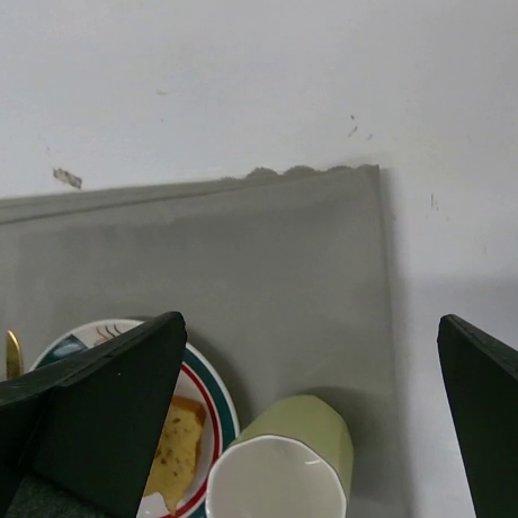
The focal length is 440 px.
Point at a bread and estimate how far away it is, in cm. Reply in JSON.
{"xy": [172, 473], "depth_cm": 34.3}
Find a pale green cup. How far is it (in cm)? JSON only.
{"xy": [279, 484], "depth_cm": 26.0}
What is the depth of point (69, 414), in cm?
8.7
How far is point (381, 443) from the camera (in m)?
0.346
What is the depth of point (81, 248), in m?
0.380
